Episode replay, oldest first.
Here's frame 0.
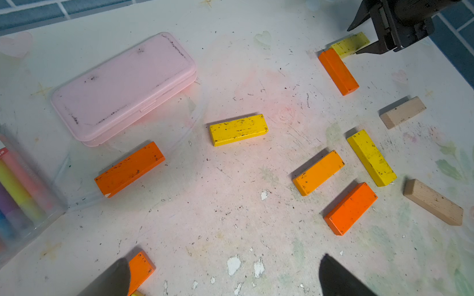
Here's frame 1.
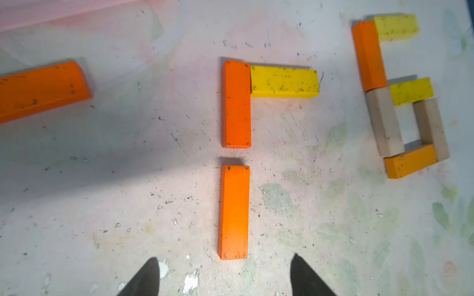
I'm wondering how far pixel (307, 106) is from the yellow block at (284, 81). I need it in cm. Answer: 4.8
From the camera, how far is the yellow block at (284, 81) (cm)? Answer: 22.7
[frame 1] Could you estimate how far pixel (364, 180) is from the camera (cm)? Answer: 27.4
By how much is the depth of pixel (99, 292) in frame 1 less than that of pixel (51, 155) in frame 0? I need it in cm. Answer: 8.8
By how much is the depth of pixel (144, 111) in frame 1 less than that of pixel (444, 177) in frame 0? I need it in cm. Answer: 18.3
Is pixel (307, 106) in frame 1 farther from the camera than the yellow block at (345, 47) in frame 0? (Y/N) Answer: N
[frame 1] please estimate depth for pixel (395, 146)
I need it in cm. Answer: 27.7
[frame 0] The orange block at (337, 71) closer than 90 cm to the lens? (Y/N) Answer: Y
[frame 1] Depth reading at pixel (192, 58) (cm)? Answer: 20.7
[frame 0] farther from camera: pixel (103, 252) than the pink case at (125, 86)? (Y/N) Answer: N
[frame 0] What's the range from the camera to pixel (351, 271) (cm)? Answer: 28.7
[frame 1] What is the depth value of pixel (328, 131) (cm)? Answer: 26.1
